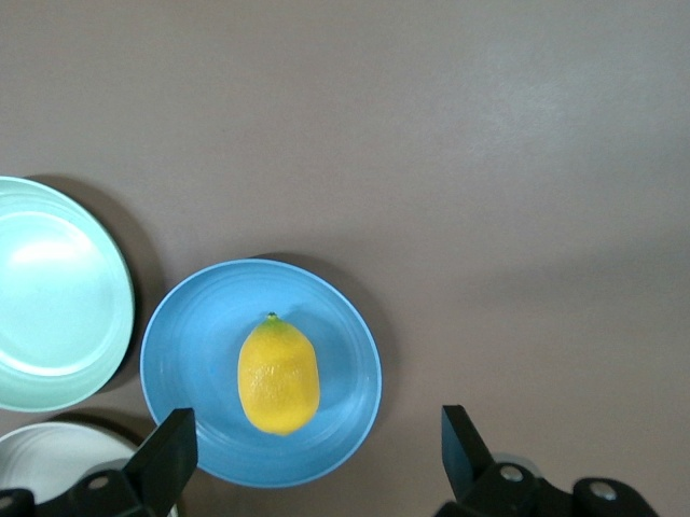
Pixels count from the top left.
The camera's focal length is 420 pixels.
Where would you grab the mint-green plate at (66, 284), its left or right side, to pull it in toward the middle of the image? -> right
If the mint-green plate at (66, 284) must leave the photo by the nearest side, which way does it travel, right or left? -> left
